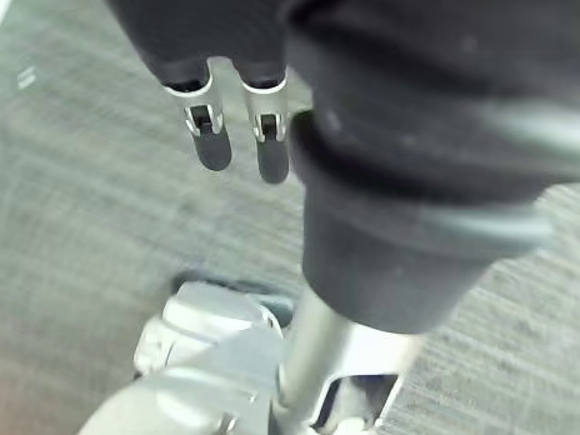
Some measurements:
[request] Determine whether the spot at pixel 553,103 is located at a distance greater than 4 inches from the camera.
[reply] no
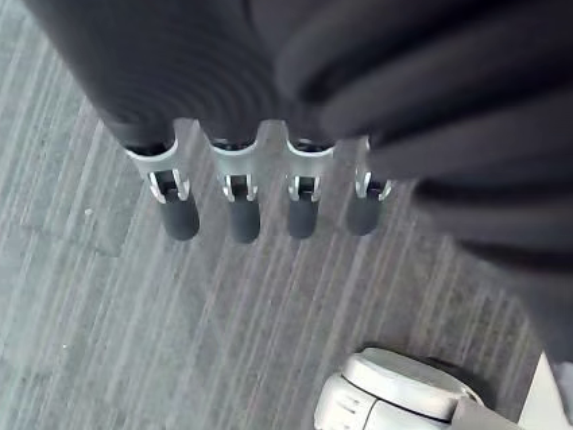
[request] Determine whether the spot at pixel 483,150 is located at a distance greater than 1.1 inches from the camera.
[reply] yes
